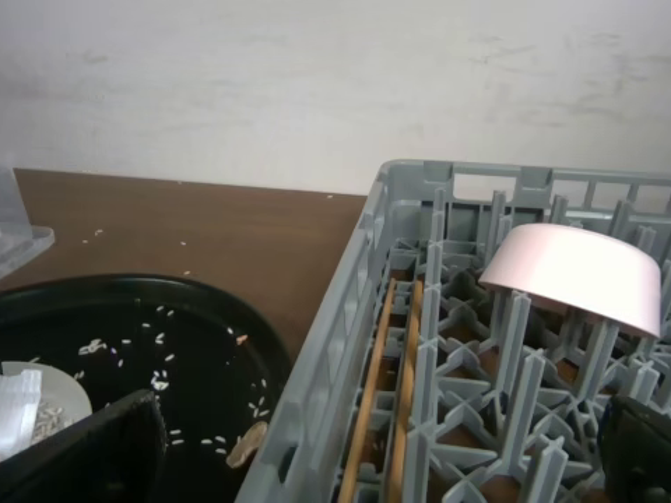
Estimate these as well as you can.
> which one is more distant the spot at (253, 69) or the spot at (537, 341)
The spot at (253, 69)
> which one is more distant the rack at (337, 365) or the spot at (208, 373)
The spot at (208, 373)
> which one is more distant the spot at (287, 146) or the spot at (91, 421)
The spot at (287, 146)
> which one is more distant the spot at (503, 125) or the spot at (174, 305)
The spot at (503, 125)
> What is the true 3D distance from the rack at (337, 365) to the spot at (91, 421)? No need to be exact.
Around 18 cm
